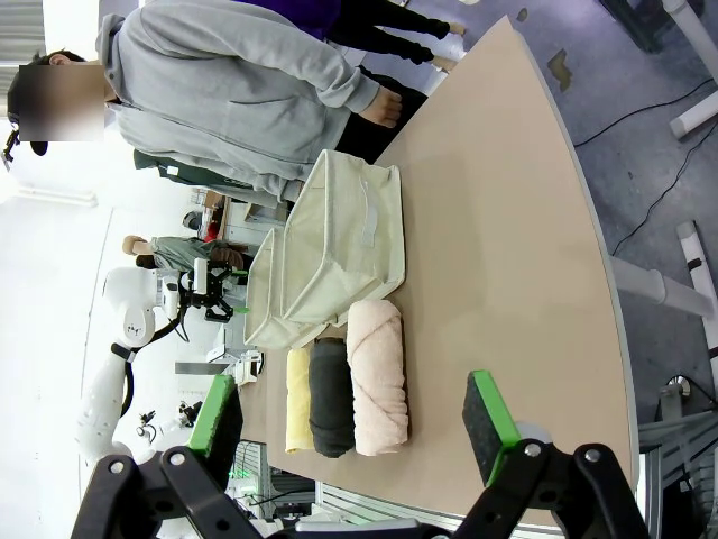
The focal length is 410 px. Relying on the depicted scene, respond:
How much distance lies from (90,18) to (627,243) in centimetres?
420.7

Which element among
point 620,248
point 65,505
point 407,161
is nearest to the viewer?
point 407,161

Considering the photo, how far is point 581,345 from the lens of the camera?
0.32 m

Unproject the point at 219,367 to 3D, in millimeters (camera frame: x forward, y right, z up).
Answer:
(2513, -922, -592)

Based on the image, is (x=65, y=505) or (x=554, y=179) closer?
(x=554, y=179)

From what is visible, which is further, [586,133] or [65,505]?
[65,505]

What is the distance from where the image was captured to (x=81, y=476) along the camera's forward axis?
10.893 ft

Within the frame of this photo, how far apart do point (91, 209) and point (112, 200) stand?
379 millimetres

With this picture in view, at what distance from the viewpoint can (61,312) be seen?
4.04m

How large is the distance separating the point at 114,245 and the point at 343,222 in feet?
18.02

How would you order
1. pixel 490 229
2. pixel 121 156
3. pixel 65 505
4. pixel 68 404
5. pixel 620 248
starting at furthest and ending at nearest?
pixel 121 156 > pixel 68 404 > pixel 65 505 > pixel 620 248 > pixel 490 229

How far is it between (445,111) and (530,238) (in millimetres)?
274

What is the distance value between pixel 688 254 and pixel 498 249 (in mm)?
871

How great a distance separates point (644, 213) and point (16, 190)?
6567 mm

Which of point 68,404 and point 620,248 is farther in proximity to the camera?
point 68,404

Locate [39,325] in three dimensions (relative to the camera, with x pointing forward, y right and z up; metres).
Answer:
(3.822, -3.887, -0.579)

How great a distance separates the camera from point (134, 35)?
565 mm

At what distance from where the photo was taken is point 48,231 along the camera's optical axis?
4.37 m

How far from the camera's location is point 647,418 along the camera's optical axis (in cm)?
93.1

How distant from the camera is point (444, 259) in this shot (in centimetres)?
52.4

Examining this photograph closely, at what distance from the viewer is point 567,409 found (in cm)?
31.6

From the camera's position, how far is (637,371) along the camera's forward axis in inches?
39.33

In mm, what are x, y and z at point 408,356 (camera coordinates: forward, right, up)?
(567, 69, -112)
